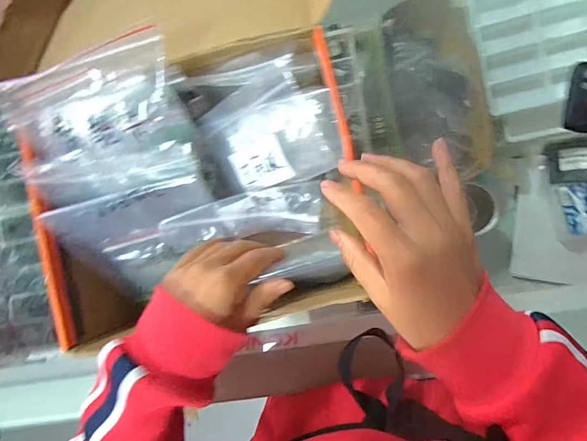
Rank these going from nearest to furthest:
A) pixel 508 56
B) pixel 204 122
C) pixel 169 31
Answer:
pixel 204 122 < pixel 169 31 < pixel 508 56

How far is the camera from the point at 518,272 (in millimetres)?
600

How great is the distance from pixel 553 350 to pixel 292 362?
34.4cm

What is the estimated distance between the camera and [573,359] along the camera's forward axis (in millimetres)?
193

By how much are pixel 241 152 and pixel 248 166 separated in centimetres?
1.4

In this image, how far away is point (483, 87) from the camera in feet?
1.81

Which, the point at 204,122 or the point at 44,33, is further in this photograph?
the point at 44,33

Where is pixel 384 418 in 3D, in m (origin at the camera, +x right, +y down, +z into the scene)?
(0.075, 0.163, 0.298)

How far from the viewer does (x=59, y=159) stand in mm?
313

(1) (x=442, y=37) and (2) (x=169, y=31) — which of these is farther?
(1) (x=442, y=37)

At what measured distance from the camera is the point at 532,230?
589 mm

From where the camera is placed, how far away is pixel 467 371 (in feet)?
0.66

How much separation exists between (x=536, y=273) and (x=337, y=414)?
448 mm

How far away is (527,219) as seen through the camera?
59.3cm

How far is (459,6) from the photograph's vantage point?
56.2 centimetres

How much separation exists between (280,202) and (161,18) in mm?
318

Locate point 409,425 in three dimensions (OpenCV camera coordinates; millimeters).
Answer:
(89, 158, 278)

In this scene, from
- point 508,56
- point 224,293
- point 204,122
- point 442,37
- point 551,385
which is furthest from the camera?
point 442,37

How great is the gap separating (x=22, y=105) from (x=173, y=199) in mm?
145

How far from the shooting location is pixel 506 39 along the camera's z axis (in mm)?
538

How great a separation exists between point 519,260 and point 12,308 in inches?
39.15

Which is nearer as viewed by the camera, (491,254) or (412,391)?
(412,391)

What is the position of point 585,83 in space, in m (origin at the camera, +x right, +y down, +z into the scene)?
(0.268, -0.125, 0.324)
